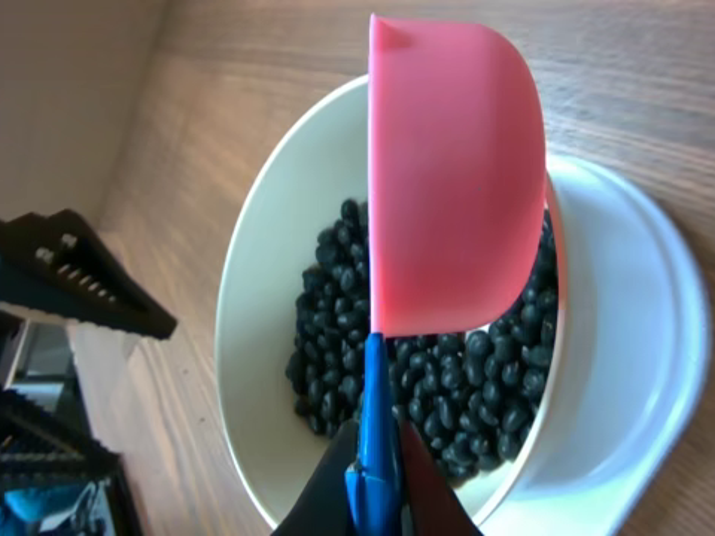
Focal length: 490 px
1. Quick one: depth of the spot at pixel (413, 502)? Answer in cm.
6.2cm
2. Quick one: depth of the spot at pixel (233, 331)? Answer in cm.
21.6cm
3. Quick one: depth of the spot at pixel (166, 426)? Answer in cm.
50.9cm
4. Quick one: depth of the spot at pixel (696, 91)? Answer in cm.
18.3cm
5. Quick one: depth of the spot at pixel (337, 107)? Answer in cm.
18.6cm
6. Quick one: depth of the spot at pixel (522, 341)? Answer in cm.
16.6cm
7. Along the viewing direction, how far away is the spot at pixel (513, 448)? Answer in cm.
16.5cm
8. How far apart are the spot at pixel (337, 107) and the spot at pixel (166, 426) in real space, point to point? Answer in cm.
43.8cm
